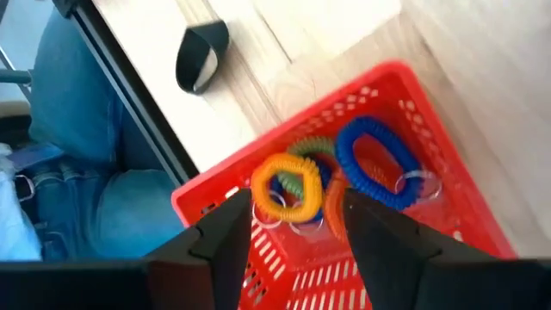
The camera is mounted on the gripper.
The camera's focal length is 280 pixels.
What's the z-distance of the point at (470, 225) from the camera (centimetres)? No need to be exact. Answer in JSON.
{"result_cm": 14}
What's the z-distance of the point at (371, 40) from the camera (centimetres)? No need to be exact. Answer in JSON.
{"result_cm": 16}
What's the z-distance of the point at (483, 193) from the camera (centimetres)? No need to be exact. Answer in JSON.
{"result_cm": 15}
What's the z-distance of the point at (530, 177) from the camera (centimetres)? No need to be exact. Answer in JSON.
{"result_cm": 14}
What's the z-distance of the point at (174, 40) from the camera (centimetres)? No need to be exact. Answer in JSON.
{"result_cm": 21}
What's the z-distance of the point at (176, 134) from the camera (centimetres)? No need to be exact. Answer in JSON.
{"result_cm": 24}
